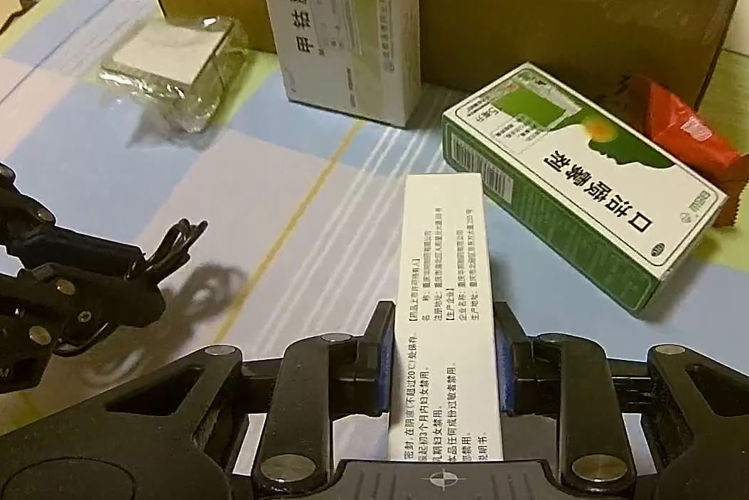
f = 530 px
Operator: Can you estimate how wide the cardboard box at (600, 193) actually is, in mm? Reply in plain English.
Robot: Looks like 60 millimeters.
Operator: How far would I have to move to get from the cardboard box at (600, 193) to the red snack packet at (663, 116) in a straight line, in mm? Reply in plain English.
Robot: That's roughly 51 millimeters.
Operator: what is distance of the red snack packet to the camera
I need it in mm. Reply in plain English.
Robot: Around 213 millimeters.
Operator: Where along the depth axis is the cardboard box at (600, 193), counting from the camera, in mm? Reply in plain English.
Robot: 195 millimeters, roughly.
